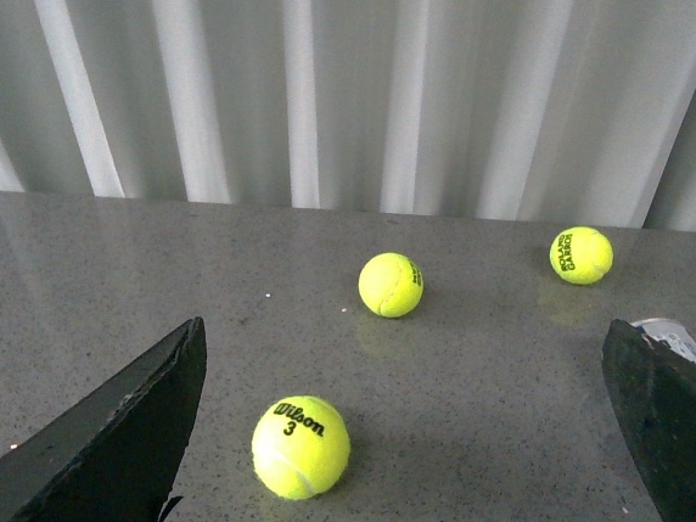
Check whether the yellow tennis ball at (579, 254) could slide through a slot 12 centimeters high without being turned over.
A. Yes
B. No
A
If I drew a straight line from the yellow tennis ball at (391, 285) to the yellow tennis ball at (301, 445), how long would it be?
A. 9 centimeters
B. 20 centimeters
B
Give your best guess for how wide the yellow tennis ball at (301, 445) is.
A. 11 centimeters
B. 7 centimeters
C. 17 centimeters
B
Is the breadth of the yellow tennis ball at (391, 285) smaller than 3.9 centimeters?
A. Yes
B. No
B
